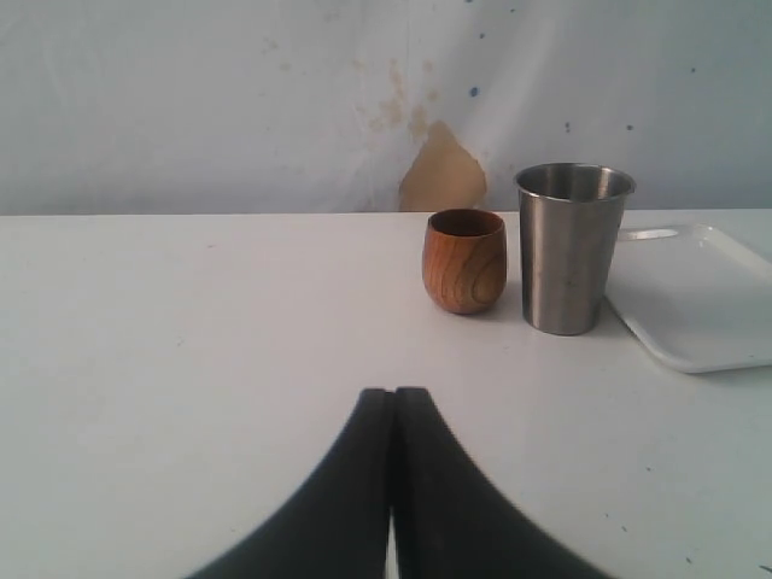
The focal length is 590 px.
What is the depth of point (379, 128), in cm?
71.6
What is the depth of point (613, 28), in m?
0.654
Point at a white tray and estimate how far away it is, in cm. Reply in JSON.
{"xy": [700, 302], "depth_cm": 50.8}
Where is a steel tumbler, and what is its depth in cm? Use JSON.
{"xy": [573, 247], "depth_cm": 43.2}
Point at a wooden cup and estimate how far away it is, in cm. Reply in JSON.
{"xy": [465, 259], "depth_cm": 47.3}
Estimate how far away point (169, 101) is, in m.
0.706
